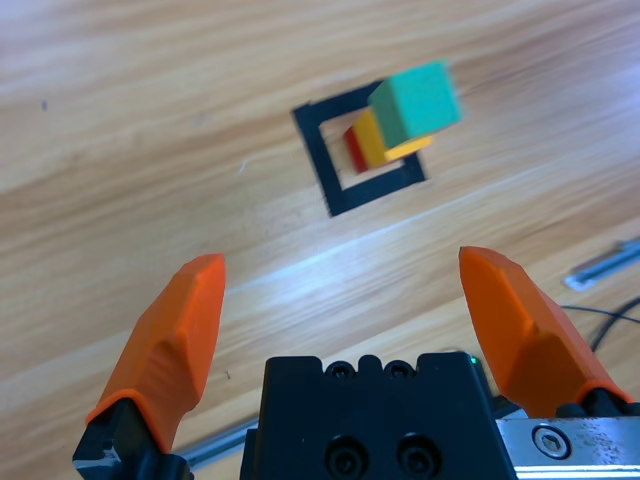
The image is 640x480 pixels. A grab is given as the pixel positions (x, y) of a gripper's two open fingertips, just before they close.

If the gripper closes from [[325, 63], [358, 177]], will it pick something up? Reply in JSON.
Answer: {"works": false, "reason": "misses"}

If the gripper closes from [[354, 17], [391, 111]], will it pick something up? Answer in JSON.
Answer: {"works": false, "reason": "finger_hits_object"}

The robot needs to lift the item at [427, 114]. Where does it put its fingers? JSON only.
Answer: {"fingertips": [[391, 56], [413, 174]]}

